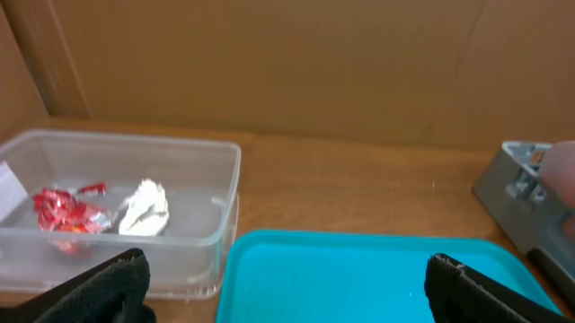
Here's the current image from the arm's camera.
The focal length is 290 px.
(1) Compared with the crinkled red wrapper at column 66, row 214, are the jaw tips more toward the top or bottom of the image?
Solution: Bottom.
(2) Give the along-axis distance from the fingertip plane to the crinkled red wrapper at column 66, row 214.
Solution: 24.9cm.
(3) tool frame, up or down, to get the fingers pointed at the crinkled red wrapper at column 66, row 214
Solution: Down.
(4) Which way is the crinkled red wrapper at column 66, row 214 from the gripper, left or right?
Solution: Left.
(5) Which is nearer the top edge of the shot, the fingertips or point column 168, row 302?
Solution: The fingertips.
